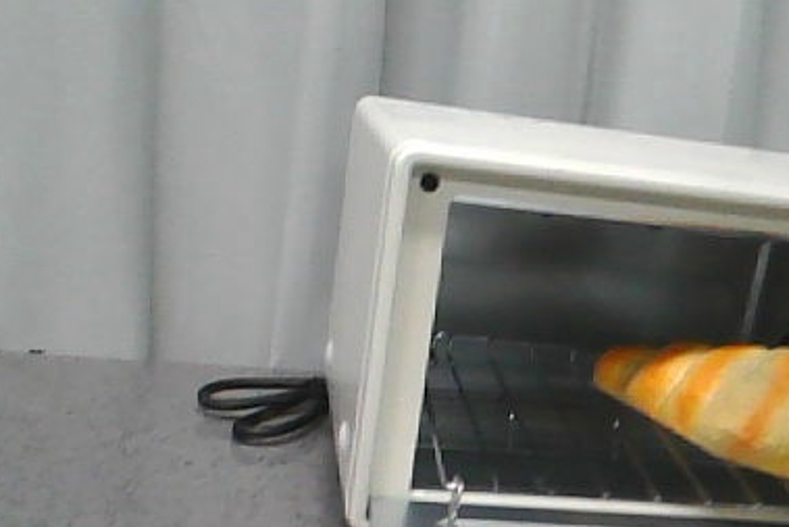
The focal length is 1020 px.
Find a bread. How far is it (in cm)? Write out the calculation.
Pixel: (767, 407)
Edge pixels: (747, 464), (783, 347)
Size in pixels = sqrt((783 - 747)**2 + (464 - 347)**2) = 122 px
Physical size ~ 6.0 cm
Depth = focal length * physical size / size in pixels = 1020 * 6.0 / 122 = 50.2 cm
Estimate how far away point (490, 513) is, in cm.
46.4
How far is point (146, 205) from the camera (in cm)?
68.2
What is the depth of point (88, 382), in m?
0.643
